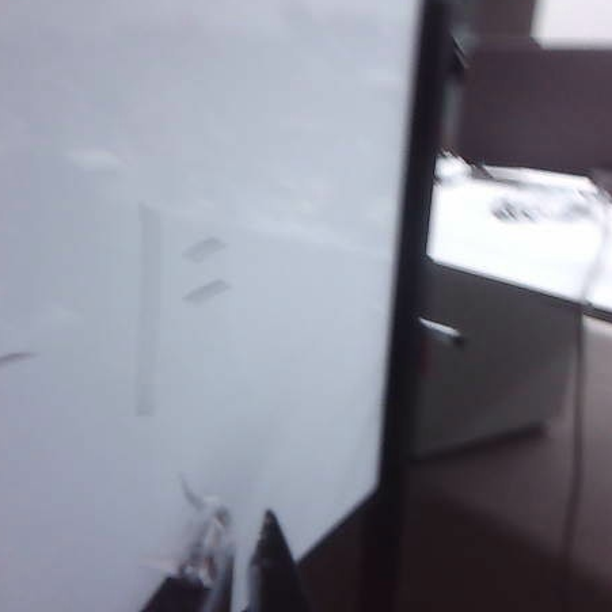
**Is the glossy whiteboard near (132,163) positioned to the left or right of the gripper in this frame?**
left

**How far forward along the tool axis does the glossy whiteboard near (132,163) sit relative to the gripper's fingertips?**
0.243 meters

